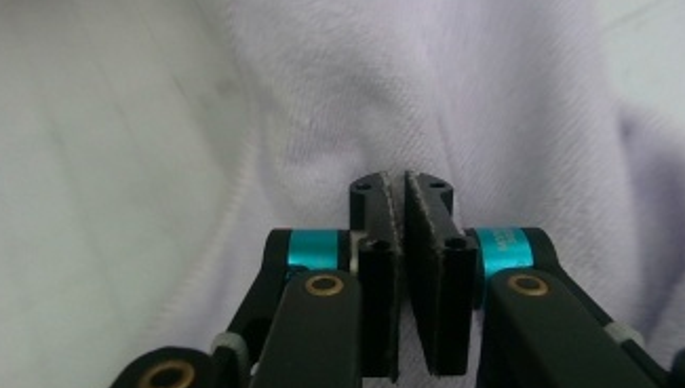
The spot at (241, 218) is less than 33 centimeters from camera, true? Yes.
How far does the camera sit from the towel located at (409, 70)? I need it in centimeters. I'd estimate 12.3 centimeters.
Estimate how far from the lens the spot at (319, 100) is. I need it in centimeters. That's 12.9 centimeters.
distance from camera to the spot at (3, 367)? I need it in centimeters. That's 13.2 centimeters.
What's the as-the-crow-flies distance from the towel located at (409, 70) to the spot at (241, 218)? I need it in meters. roughly 0.072 meters
